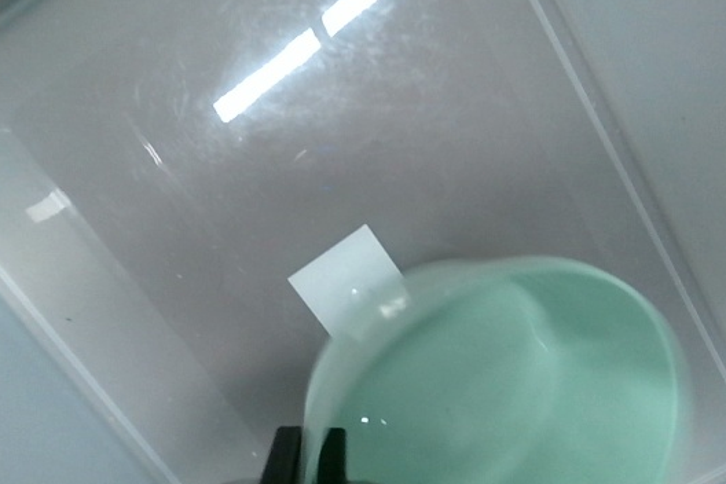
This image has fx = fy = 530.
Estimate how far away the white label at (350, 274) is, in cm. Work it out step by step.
True size ≈ 3.6 cm
Edges: (308, 307), (384, 249)
Size in the image = sqrt((384 - 308)^2 + (307 - 249)^2) = 96 px
Distance = focal length * true size / size in the image = 530 * 3.6 / 96 = 19.9 cm
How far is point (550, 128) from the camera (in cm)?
18.3
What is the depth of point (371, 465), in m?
0.205
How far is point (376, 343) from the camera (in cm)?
19.3
